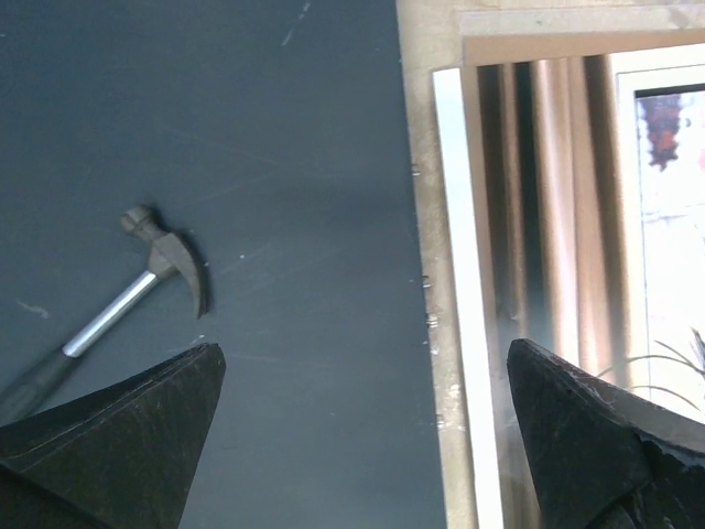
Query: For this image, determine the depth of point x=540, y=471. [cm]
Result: approx. 11.6cm
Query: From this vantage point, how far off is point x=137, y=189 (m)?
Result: approx. 0.264m
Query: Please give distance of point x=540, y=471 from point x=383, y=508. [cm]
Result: approx. 19.7cm
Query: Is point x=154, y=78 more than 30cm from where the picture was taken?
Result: no
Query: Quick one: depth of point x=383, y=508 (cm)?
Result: approx. 28.5cm
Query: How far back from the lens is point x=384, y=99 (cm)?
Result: approx. 25.6cm
